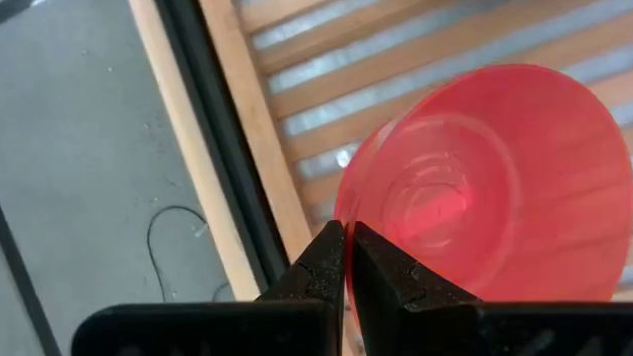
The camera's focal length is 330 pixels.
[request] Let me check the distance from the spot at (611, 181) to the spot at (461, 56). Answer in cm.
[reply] around 9.0 centimeters
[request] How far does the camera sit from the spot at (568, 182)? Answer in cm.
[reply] around 13.0 centimeters
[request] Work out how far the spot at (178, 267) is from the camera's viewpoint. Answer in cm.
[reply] around 115.8 centimeters
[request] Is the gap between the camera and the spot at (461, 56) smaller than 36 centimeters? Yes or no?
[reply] yes
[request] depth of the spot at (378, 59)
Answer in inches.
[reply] around 7.2 inches
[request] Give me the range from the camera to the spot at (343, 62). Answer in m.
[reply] around 0.186 meters
